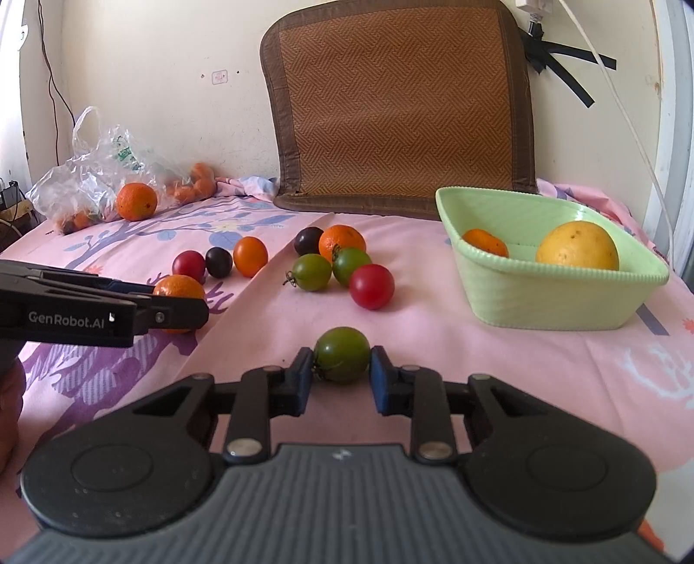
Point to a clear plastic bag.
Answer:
[86,173]

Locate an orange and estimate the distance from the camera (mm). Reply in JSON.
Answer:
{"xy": [136, 201], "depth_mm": 413}

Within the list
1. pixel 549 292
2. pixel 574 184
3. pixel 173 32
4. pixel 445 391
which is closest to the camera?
pixel 445 391

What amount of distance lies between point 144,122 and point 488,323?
704mm

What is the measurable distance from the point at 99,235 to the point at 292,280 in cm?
36.2

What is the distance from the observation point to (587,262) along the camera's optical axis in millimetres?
154

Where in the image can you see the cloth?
(477,368)

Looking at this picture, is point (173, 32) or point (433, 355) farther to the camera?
point (173, 32)

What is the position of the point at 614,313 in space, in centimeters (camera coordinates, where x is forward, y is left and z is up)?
(15.6, -18.3, -2.3)

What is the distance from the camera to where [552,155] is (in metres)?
0.38

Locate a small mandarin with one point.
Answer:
(485, 242)

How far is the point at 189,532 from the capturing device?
0.108 feet

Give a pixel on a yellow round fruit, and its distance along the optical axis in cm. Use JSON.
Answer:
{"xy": [577, 245], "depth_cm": 16.1}

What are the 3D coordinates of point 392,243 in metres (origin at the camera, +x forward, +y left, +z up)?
(0.305, -0.051, 0.034)

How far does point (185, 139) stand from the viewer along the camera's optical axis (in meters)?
0.53

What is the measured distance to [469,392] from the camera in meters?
0.09

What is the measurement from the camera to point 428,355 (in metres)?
0.17

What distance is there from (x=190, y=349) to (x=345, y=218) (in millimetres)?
254

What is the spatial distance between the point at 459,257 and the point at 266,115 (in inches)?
16.88

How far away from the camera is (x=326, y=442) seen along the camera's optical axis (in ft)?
0.42

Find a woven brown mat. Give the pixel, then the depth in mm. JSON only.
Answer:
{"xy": [399, 100], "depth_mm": 397}

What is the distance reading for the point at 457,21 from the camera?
1.024 feet

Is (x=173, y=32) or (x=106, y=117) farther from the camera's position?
(x=106, y=117)
